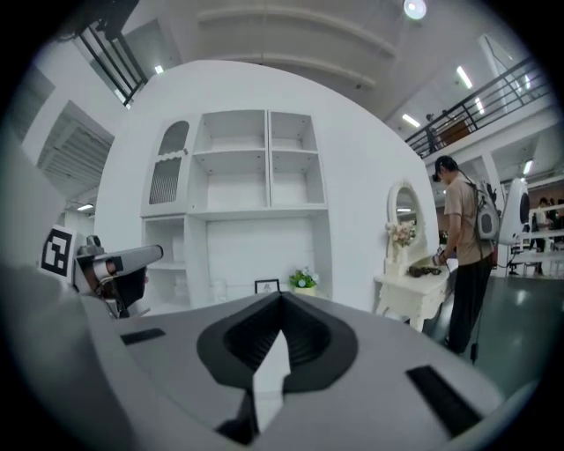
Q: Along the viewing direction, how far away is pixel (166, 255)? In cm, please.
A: Roughly 66.2 centimeters.
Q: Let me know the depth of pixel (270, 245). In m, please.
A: Roughly 0.835 meters.
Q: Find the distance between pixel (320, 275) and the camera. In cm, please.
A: Roughly 76.5 centimeters.
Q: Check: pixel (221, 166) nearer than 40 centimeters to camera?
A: No.
